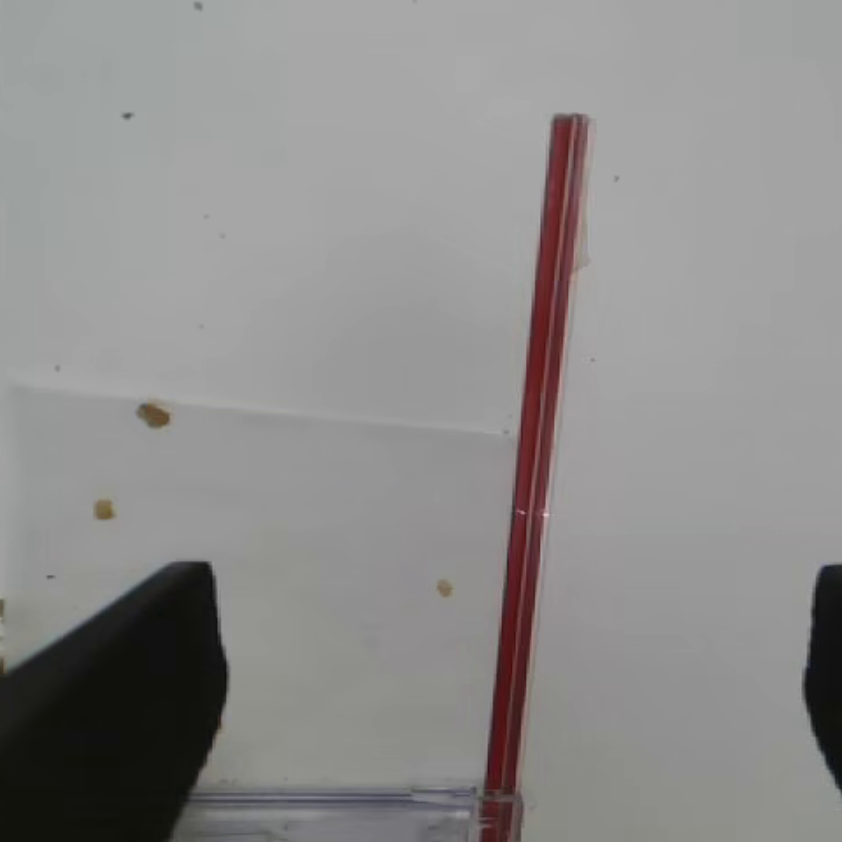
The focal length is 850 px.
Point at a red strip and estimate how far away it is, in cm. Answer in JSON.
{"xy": [569, 130], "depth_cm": 24.5}
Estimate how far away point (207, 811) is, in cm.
27.4
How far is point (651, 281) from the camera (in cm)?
25.7
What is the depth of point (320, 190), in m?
0.241
